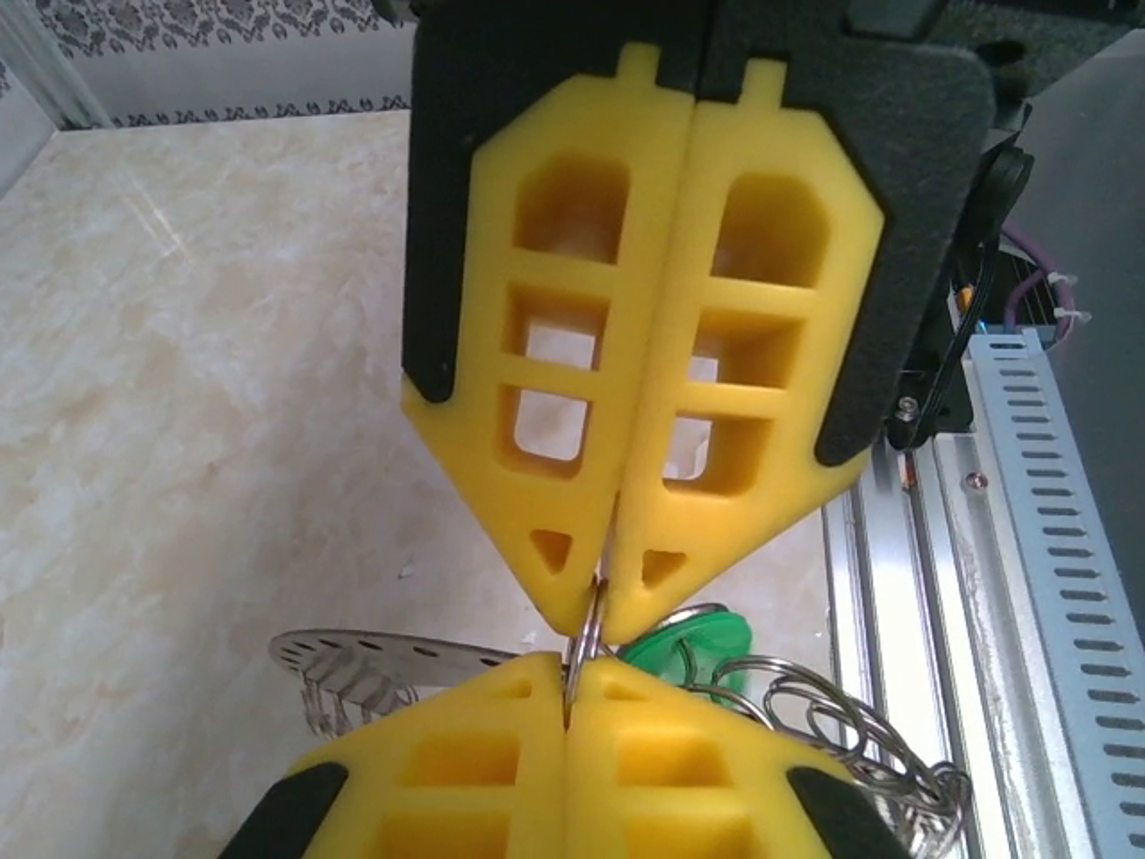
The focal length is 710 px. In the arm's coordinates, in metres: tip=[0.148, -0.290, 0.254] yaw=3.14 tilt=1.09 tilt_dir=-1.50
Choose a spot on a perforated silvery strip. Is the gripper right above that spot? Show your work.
Perforated silvery strip: at (1092, 639)
Going straight down, the gripper lands: below the image
Offset right in the image ≈ 0.205 m
Offset up in the image ≈ 0.083 m
Image right, in the arm's axes = (cos(yaw), sin(yaw)) = (cos(3.14), sin(3.14)) = (-1.000, 0.002)
Image up, in the arm's axes = (-sin(yaw), cos(yaw)) = (-0.002, -1.000)
Move = offset right * image right + offset up * image up = 0.205 * (-1.000, 0.002) + 0.083 * (-0.002, -1.000) = (-0.205, -0.083) m
Target = tip + move = (0.148, -0.290) + (-0.205, -0.083) = (-0.057, -0.373) m
Length of the move = sqrt((-0.205)^2 + (-0.083)^2) = 0.221 m
Lined up (within 0.02 m)? 0.221 >= 0.02, so no
